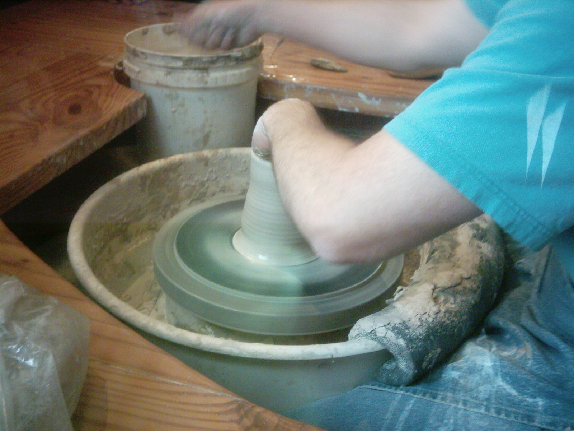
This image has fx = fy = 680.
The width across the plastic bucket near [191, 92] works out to 27.7 centimeters.
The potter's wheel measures 35.9 centimeters across.
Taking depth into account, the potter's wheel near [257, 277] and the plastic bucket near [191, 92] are 39.8 centimeters apart.
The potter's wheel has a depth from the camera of 104.4 centimeters.
